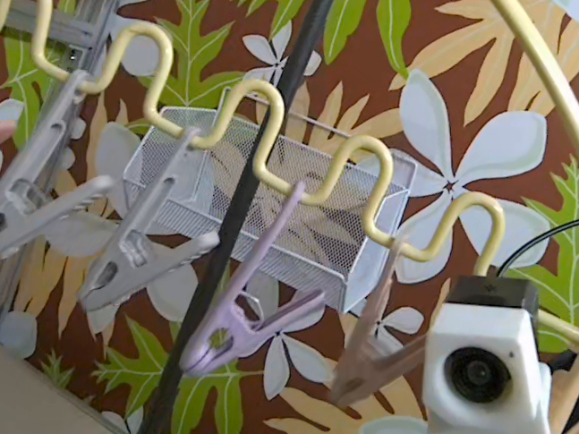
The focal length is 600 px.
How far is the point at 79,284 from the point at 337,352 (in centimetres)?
37.0

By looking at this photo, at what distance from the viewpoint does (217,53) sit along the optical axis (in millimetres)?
751

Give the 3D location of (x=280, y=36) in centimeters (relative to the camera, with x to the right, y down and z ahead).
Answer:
(-0.8, -20.5, 71.5)

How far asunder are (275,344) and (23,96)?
424 millimetres

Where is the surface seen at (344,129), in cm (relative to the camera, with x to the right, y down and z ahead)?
(6.7, -9.7, 69.1)

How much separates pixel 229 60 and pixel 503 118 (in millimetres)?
337

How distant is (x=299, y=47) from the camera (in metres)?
0.450

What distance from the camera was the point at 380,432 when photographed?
70.9 centimetres

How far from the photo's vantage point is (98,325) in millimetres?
851

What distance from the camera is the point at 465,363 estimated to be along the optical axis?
0.629 feet

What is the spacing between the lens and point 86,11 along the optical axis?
2.580ft

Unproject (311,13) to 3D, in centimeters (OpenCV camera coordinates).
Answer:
(1.8, -14.3, 44.3)

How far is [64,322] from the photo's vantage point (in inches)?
34.31

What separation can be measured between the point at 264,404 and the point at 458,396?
597 mm

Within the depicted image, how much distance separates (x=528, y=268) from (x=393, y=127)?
0.206 meters

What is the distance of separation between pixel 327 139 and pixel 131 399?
42.1cm

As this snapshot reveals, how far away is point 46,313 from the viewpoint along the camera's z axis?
0.882 metres

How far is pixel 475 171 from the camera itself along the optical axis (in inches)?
25.12
